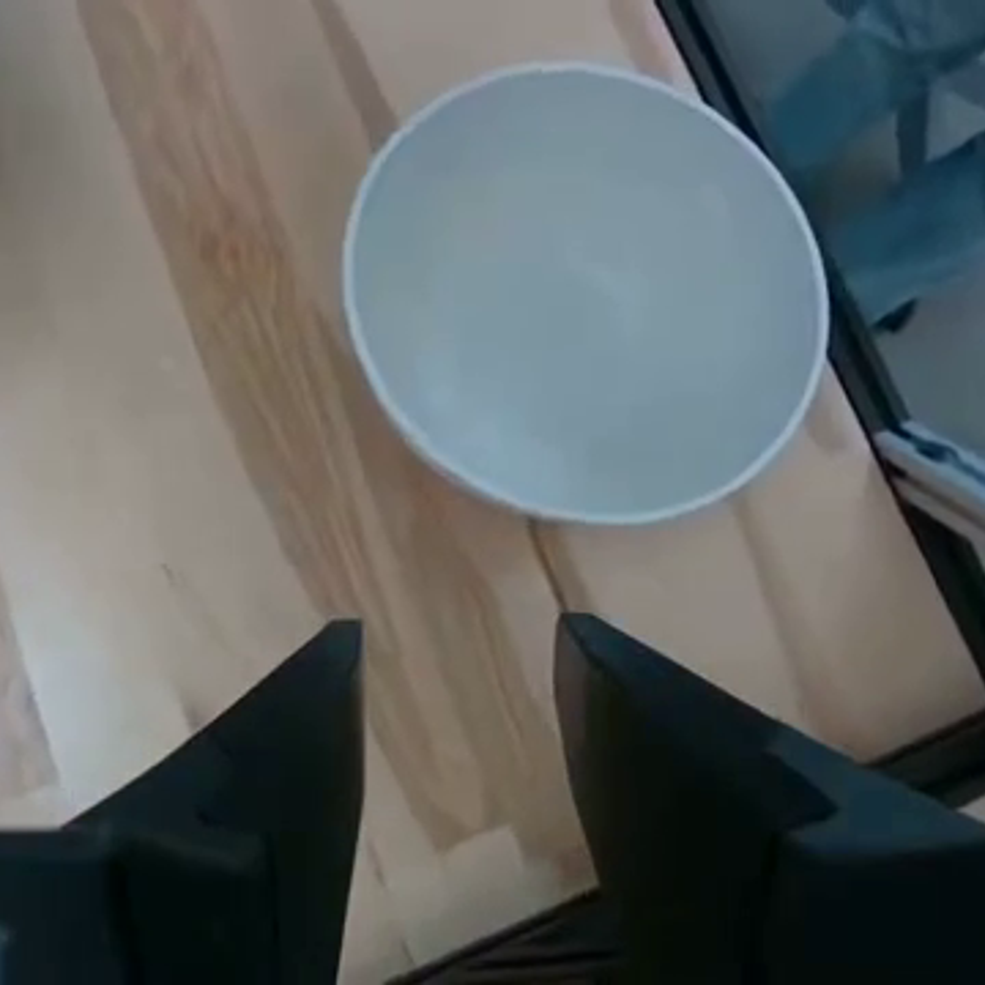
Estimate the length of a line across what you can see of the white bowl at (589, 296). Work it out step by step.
Actual size: about 14.8 cm
Edge pixels: (346, 294), (824, 294)
Apparent size = 824 - 346 = 478 px
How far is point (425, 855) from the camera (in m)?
0.29
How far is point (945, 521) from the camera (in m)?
0.33
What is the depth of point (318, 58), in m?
0.35
